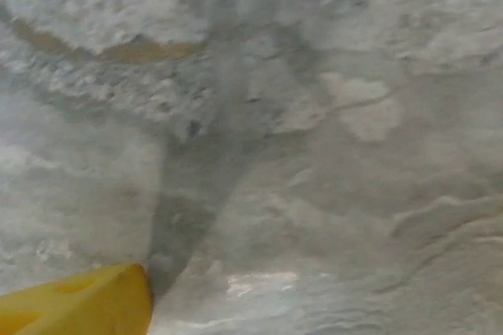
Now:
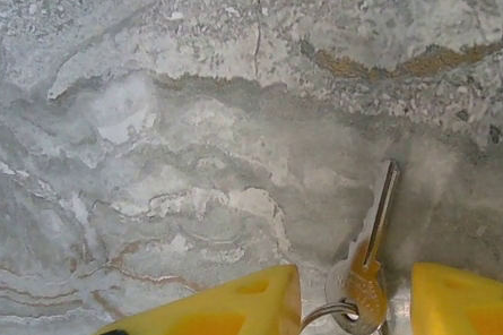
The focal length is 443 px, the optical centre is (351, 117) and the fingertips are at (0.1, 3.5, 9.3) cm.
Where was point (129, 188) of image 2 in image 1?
out of view
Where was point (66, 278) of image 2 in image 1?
out of view
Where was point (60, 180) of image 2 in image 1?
out of view
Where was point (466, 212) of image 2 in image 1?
[163, 200]
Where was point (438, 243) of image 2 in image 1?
[134, 229]
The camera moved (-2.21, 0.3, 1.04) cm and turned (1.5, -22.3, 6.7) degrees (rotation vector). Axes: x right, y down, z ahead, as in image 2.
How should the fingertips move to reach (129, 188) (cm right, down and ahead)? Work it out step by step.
Match in image 1: out of view, so can't triangulate
Estimated depth: about 11.8 cm
Right of the camera = (x - centre x) * depth / focal length = (129 - 351) * 11.8 / 443 = -5.9 cm
Down from the camera = (y - centre y) * depth / focal length = (188 - 117) * 11.8 / 443 = 1.9 cm
Offset = (right, down, depth) - fingertips = (-5.9, 1.9, 11.8) - (0.1, 3.5, 9.3) = (-6.0, -1.6, 2.5) cm
Would closing now pinch that exact spot? no
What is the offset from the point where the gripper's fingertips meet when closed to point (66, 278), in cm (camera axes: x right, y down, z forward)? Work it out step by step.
Match in image 1: out of view, so can't triangulate
Estimated depth: about 13.6 cm
Right of the camera: about -8.9 cm
Down from the camera: about 5.0 cm
Offset = (right, down, depth) - fingertips = (-8.9, 5.0, 13.6) - (0.1, 3.5, 9.3) = (-9.0, 1.5, 4.3) cm
Would closing now pinch that exact spot? no
